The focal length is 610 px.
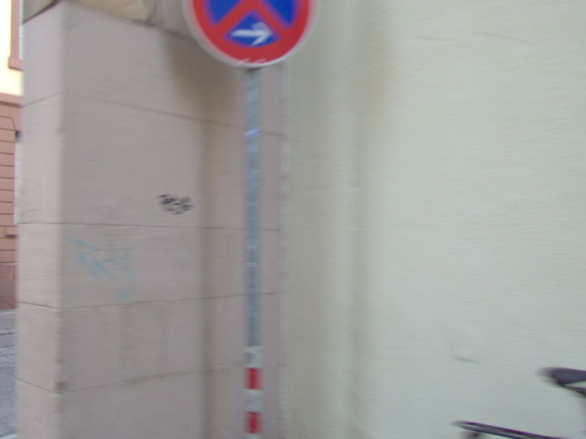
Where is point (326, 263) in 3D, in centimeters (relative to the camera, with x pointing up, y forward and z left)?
(-23, 329, -18)

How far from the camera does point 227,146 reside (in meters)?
3.19

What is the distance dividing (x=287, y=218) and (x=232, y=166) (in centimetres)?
46

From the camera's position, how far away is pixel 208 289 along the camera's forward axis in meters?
3.08

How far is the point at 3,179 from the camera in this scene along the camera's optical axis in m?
14.2

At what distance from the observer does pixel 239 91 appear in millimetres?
3245

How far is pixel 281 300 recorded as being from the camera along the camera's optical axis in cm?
344

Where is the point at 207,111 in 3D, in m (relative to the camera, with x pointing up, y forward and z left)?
(0.52, 3.10, 0.43)

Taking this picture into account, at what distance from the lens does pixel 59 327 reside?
1246 cm

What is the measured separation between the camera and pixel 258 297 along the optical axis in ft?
10.9

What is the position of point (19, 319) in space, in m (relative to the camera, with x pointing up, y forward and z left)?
(-2.08, 13.19, 5.86)

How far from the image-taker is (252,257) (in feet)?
10.8

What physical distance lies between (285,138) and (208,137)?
52cm

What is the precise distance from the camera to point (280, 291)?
343cm

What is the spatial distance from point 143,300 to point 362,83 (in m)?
14.5
